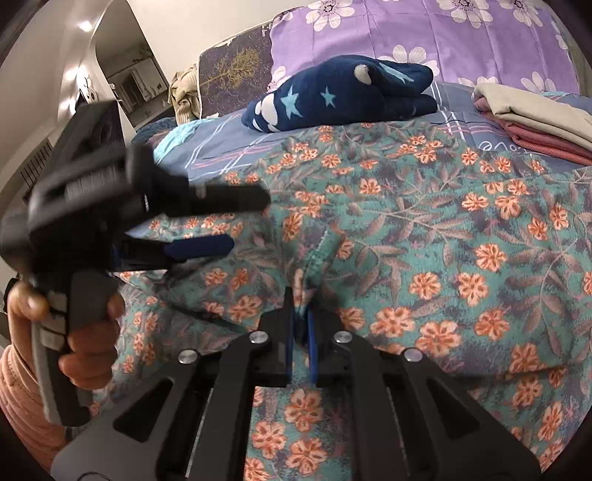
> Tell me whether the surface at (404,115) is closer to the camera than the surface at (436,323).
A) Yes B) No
B)
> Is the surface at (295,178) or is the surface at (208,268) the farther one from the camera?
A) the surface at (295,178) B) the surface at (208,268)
A)
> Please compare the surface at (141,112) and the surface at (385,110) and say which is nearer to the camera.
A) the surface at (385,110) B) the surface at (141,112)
A)
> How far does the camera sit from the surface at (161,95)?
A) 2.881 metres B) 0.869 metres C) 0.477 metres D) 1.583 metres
A)
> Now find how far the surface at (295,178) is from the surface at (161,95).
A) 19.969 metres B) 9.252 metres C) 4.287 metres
C)
